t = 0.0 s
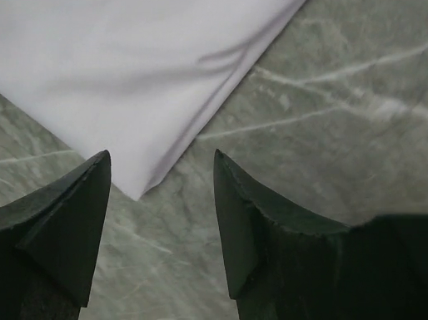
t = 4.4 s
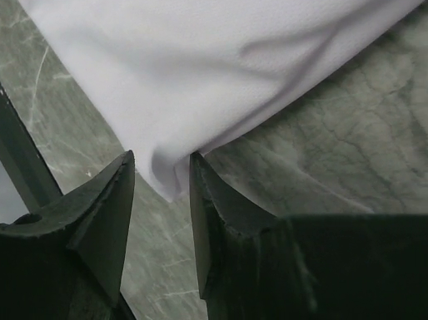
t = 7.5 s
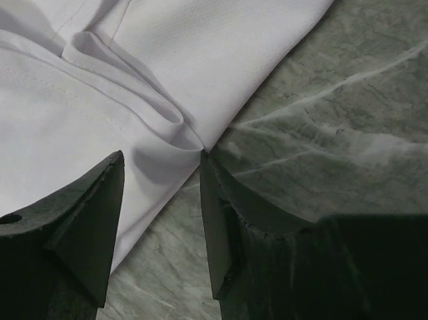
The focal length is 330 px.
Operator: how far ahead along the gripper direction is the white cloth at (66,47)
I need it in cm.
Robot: around 4.3 cm
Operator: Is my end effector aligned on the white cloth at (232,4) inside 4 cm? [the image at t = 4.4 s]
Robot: no
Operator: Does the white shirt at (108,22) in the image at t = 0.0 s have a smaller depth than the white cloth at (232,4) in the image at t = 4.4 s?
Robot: no
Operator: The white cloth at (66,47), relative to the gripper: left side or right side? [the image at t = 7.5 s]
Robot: left
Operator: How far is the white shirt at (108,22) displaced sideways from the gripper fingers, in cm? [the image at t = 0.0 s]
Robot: left: 3.4 cm
